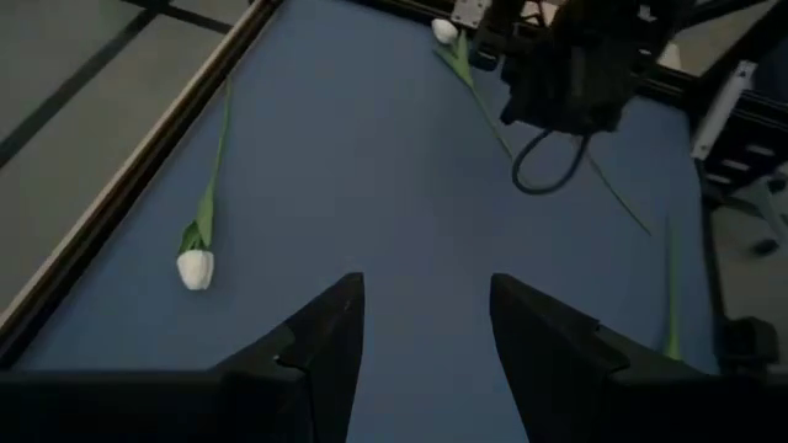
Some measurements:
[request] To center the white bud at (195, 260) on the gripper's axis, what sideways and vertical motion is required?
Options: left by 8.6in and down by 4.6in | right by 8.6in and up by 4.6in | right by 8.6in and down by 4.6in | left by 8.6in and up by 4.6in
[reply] left by 8.6in and down by 4.6in
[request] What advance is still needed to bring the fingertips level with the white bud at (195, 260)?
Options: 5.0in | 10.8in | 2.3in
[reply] 10.8in
